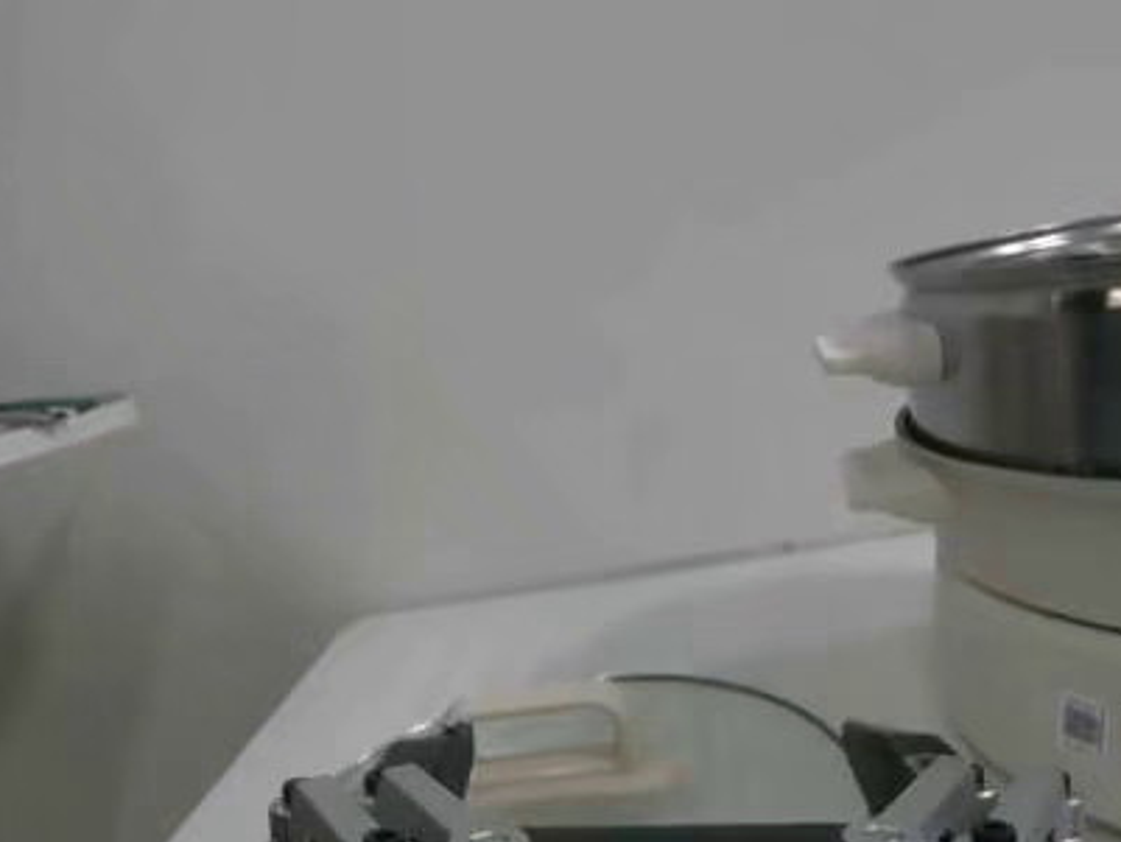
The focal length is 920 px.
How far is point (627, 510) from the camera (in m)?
0.731
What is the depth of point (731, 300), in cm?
68.2
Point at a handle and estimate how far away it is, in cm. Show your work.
Pixel: (887, 348)
Edges: (828, 336), (946, 357)
Apparent span = √((946 - 828)² + (357 - 336)²) = 120 px
Actual span ≈ 5.0 cm
Depth = focal length × actual span / apparent span = 920 × 5.0 / 120 = 38.3 cm
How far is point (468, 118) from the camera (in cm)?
65.4
